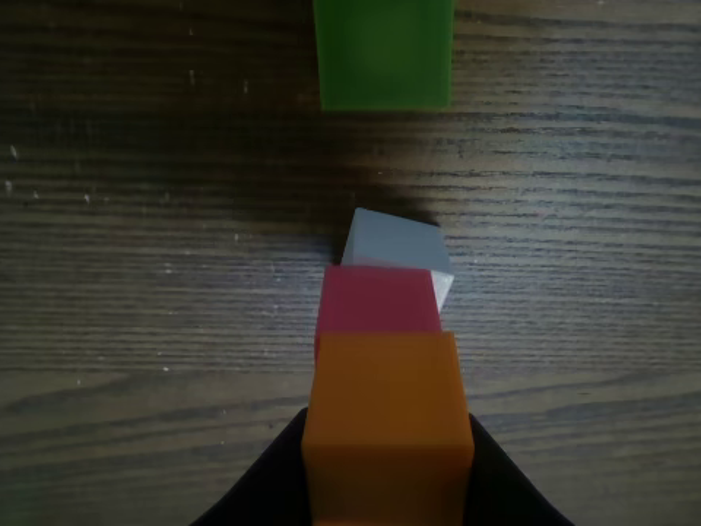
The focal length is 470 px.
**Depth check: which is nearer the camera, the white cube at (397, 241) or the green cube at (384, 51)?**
the green cube

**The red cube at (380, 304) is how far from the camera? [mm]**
101 millimetres

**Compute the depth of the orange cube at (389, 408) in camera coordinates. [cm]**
7.5 centimetres

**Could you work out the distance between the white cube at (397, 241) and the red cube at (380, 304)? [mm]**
27 millimetres

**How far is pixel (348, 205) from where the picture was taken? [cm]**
13.5 centimetres

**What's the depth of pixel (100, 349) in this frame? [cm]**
16.6 centimetres

